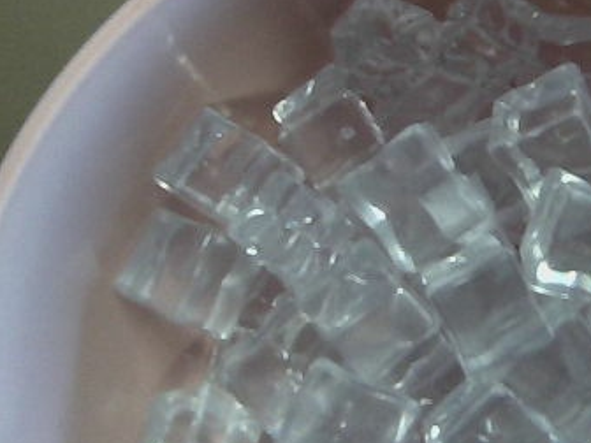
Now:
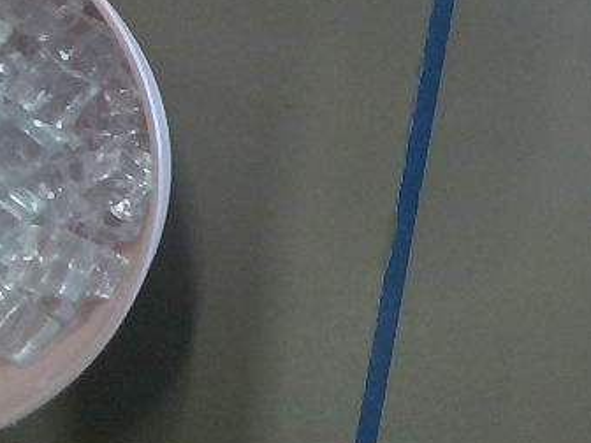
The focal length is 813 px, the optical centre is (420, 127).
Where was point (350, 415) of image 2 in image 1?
out of view
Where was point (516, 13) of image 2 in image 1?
out of view
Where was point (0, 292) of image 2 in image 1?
out of view
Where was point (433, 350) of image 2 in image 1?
out of view
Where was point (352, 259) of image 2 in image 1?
out of view
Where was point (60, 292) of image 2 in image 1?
out of view
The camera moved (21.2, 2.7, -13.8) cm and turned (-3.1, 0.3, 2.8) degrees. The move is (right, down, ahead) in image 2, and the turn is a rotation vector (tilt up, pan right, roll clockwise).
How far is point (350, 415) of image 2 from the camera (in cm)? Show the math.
In image 1: out of view, so can't triangulate
Depth by eye ≈ 38.5 cm
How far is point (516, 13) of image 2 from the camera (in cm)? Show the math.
In image 1: out of view, so can't triangulate
Depth by eye ≈ 37.7 cm
